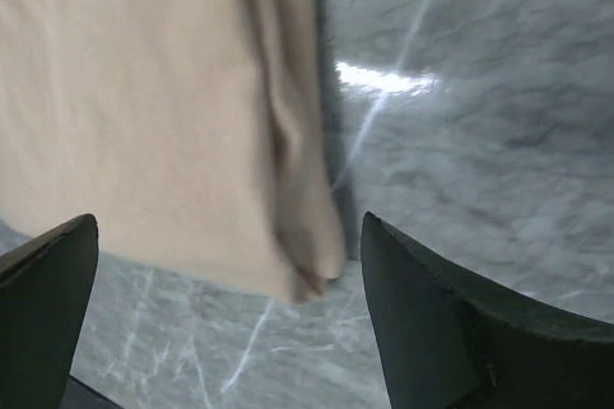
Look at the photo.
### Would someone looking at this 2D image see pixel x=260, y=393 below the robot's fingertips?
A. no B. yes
B

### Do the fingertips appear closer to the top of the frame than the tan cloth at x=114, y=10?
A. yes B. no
B

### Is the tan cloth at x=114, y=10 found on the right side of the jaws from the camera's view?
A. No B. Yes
A

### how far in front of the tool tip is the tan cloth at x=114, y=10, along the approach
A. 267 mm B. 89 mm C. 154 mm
B

